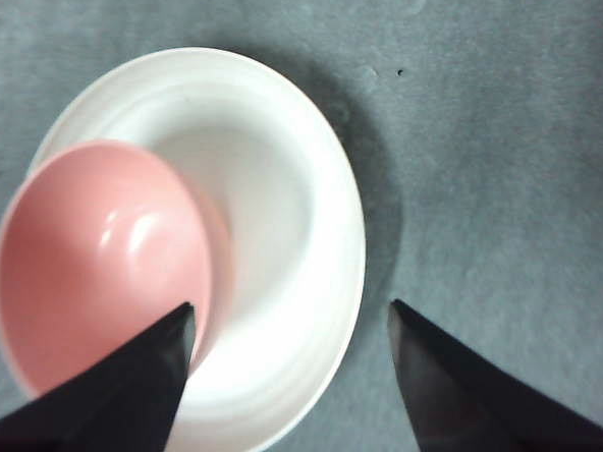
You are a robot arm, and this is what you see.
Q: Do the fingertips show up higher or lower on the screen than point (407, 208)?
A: lower
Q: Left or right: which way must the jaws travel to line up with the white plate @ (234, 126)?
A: left
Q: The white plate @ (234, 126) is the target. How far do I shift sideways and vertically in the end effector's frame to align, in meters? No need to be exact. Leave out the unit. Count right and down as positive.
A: [-0.03, -0.02]
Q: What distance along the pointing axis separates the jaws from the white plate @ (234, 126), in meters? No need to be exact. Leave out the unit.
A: 0.14
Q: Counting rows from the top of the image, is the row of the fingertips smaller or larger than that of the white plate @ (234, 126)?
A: larger
